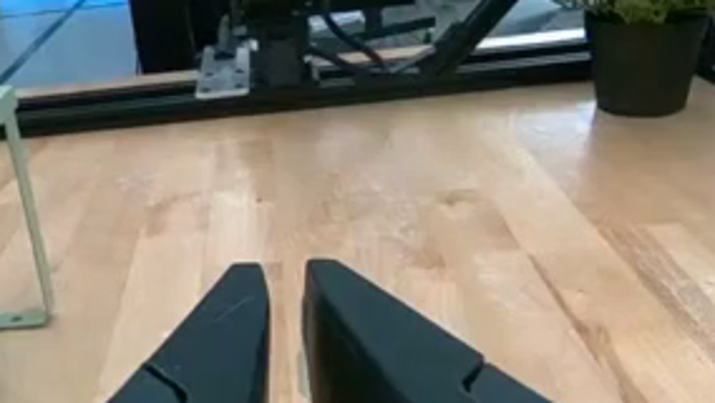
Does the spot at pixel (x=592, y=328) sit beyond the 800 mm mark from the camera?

no

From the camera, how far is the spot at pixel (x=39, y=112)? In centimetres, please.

75.1 cm

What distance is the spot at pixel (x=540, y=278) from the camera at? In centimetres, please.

47.8 cm

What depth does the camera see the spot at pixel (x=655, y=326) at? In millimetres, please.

432 mm

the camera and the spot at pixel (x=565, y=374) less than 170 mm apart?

no

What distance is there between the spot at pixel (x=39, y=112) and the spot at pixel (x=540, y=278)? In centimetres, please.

50.6 cm

